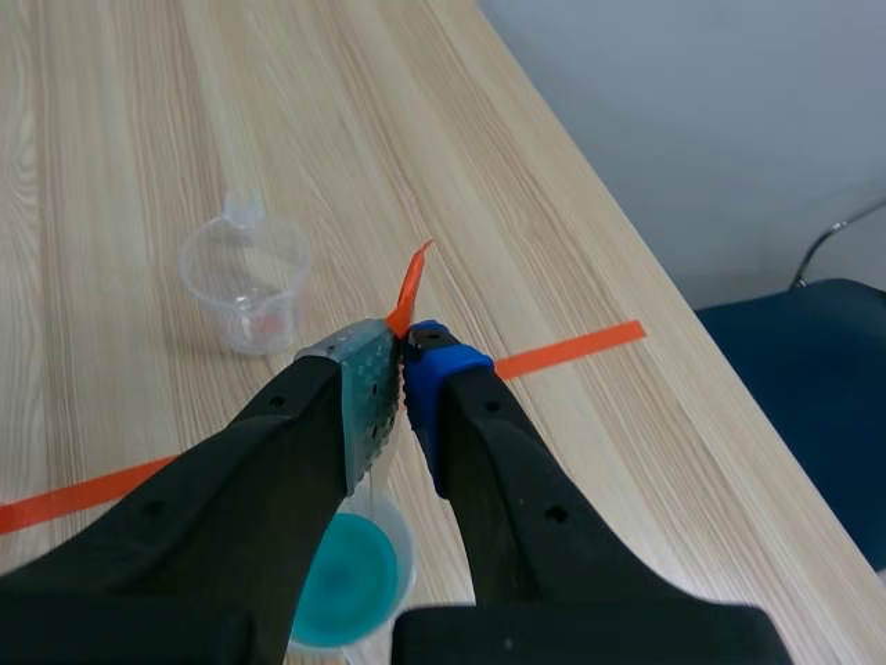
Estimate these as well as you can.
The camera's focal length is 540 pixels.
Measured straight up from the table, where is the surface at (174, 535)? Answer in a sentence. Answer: The surface at (174, 535) is 35.1 cm above the table.
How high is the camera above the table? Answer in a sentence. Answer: The camera is 41.8 cm above the table.
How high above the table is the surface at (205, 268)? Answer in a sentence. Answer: Measured up from the table, the surface at (205, 268) is at 7.2 cm.
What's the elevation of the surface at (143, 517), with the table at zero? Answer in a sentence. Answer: Measured up from the table, the surface at (143, 517) is at 34.8 cm.
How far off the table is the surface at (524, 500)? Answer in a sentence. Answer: The surface at (524, 500) is 35.0 cm above the table.
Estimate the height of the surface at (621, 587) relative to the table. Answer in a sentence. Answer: Measured up from the table, the surface at (621, 587) is at 35.8 cm.
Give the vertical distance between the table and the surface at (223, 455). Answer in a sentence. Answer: Relative to the table, the height of the surface at (223, 455) is 34.2 cm.
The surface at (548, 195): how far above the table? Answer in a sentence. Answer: Relative to the table, the height of the surface at (548, 195) is 0.0 cm.
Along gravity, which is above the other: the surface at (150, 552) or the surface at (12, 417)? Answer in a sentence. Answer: Of the surface at (150, 552) and the surface at (12, 417), the surface at (150, 552) is higher.
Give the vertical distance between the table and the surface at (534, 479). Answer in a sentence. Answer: The surface at (534, 479) is 34.7 cm above the table.
